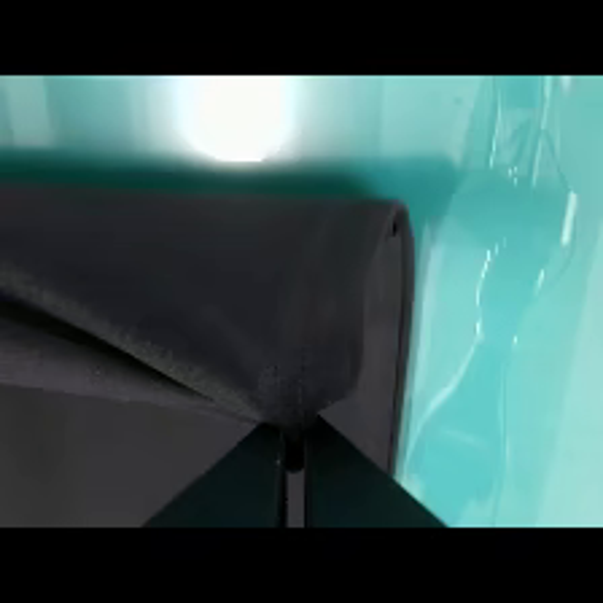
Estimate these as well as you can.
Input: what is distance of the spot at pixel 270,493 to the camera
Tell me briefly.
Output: Approximately 0.116 m.
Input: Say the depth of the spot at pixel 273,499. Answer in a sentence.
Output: I'd say 0.114 m.
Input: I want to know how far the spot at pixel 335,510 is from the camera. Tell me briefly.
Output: Around 0.114 m.
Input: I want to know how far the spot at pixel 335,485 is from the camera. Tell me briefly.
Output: Around 0.123 m.
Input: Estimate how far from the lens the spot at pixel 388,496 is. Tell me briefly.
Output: Approximately 0.116 m.
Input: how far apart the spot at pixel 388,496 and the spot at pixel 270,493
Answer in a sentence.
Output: I'd say 0.022 m.
